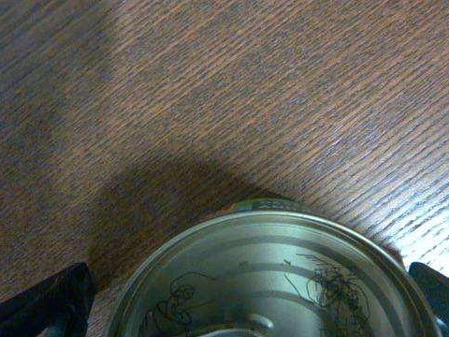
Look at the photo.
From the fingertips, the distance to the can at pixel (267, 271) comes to 2.9 centimetres.
